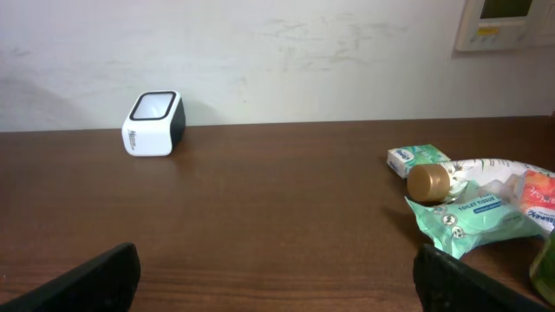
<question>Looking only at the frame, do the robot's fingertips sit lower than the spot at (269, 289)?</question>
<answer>No.</answer>
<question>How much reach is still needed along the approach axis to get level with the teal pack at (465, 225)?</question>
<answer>0.151 m ahead.</answer>
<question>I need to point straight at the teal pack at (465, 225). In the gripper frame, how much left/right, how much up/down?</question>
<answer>Move 0.187 m to the right and 0.107 m down.</answer>
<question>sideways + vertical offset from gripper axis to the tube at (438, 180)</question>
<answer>The in-plane displacement from the gripper axis to the tube at (438, 180) amounts to 0.195 m to the right and 0.096 m down.</answer>
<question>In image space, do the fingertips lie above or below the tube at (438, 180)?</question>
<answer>In the picture, the fingertips are below the tube at (438, 180).</answer>
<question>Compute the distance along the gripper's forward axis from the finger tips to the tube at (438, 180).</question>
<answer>Estimated 0.223 m.</answer>
